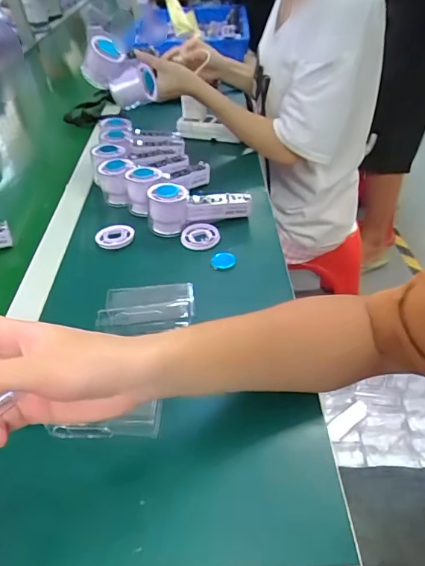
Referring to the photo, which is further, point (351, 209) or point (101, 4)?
point (101, 4)

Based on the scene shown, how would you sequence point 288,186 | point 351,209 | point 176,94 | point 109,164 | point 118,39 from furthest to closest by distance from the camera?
point 118,39 > point 351,209 > point 288,186 > point 176,94 > point 109,164

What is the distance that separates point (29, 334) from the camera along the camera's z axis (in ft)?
0.951

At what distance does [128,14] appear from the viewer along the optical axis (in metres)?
1.517

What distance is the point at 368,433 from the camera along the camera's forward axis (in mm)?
855

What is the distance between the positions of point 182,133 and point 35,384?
0.696 metres

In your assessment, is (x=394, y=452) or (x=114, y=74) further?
(x=394, y=452)

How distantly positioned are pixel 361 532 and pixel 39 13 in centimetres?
199.6

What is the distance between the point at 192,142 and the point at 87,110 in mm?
291

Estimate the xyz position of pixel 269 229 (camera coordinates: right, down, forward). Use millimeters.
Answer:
(84, -80, 621)

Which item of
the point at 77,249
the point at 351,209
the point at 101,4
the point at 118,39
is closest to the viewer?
the point at 77,249

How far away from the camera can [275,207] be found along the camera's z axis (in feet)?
2.903

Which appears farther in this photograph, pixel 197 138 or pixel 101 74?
pixel 197 138

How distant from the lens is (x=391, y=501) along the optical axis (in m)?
0.472

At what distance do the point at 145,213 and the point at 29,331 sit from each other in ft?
1.194

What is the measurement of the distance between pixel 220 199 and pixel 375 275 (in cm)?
123.5

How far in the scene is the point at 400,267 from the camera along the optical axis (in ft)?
5.544

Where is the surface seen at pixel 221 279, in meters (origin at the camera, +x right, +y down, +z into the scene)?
(0.013, -0.005, 0.583)

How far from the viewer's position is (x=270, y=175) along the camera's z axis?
82.8 cm

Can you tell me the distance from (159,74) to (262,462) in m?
0.651

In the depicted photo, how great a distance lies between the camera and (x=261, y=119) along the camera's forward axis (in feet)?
2.513

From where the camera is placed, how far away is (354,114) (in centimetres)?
77.6

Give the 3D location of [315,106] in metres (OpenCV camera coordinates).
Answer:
(0.172, -0.296, 0.707)
